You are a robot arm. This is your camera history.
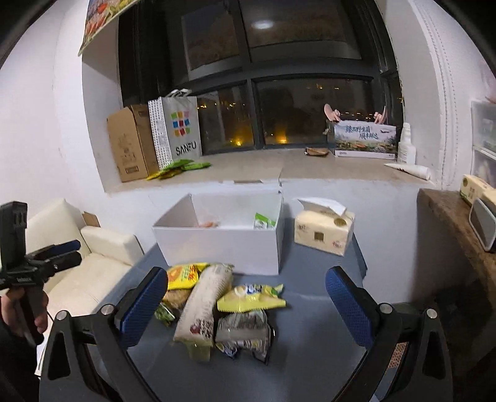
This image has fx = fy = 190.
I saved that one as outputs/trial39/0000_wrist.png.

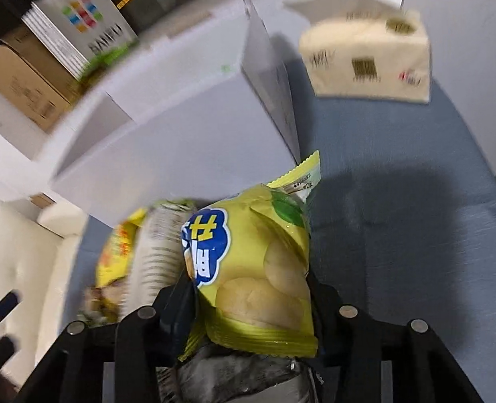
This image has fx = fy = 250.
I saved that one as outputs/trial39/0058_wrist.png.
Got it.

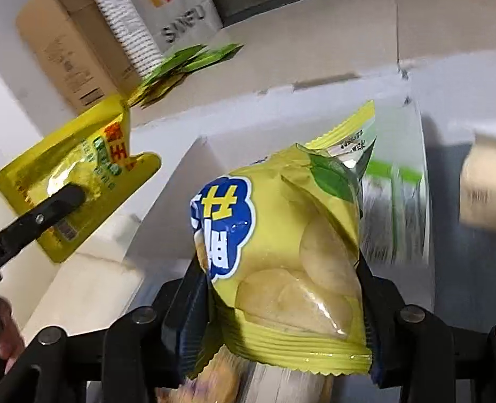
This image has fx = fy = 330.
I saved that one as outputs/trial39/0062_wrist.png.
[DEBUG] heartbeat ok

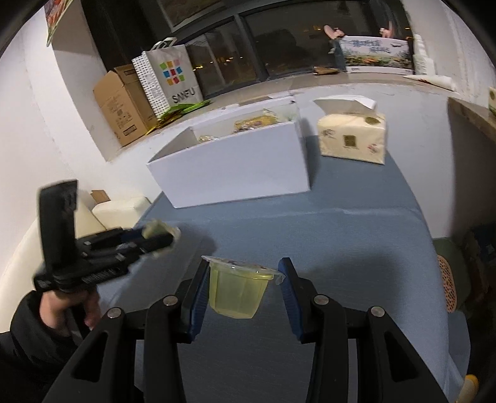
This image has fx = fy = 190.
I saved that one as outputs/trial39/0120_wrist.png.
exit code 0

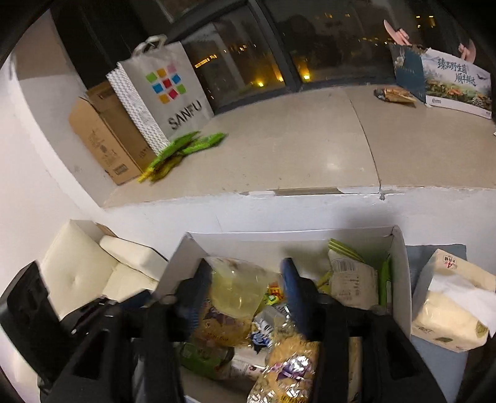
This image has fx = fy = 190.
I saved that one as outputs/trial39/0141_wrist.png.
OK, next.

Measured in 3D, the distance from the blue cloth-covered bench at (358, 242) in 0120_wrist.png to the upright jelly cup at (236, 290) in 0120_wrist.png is 17.2cm.
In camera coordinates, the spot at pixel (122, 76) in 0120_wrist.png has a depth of 59.9cm.
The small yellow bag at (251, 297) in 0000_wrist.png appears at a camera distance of 26.5cm.
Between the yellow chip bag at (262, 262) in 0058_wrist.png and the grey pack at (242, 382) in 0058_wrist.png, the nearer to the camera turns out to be the yellow chip bag.
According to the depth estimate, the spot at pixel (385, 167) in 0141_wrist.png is 19.2cm from the camera.
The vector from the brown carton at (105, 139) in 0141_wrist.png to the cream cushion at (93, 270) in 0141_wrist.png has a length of 85.2cm.
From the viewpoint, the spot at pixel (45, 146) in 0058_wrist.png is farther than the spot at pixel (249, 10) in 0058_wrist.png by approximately 34.0cm.
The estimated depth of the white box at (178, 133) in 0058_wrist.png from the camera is 17.6cm.
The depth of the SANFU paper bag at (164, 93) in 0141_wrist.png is 53.0cm.
